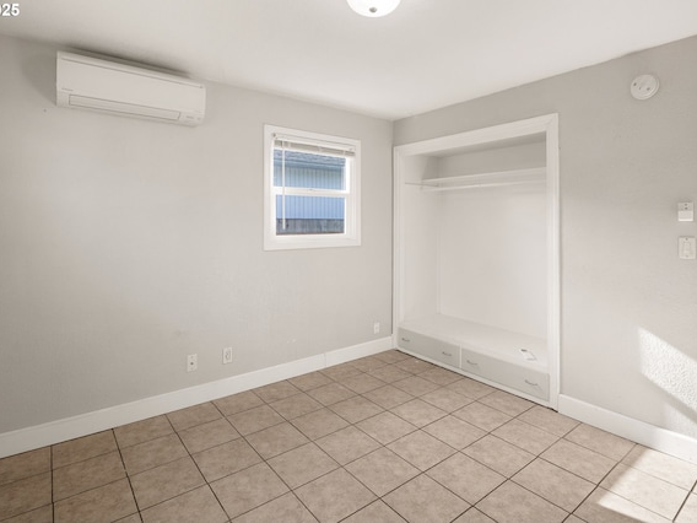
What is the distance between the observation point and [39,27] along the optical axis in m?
2.32

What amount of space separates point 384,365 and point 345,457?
160 centimetres

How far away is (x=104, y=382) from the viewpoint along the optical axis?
9.11 ft

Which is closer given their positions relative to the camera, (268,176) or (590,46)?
(590,46)

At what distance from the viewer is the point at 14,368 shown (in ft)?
8.16

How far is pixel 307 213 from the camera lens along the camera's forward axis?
12.6 ft

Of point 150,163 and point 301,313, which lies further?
point 301,313

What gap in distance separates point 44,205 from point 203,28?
146 centimetres

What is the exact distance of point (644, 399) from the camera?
99.7 inches

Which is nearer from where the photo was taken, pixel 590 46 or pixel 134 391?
pixel 590 46

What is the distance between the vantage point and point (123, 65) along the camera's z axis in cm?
256

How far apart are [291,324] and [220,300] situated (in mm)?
711

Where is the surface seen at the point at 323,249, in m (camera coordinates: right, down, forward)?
(-0.24, -0.11, 3.86)

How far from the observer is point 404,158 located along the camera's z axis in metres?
4.31

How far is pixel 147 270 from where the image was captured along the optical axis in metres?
2.91

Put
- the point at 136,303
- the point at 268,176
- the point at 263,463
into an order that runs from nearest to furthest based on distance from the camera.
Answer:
1. the point at 263,463
2. the point at 136,303
3. the point at 268,176

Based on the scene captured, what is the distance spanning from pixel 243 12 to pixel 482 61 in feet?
5.20

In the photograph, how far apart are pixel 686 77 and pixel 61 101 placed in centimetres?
374

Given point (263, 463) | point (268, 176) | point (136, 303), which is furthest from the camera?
point (268, 176)

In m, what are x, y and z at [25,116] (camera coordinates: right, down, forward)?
(-1.96, -0.88, 2.47)

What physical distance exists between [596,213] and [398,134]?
86.8 inches

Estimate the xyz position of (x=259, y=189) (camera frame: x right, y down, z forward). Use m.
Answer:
(-0.75, -0.61, 3.43)

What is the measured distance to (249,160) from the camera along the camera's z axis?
3362 mm
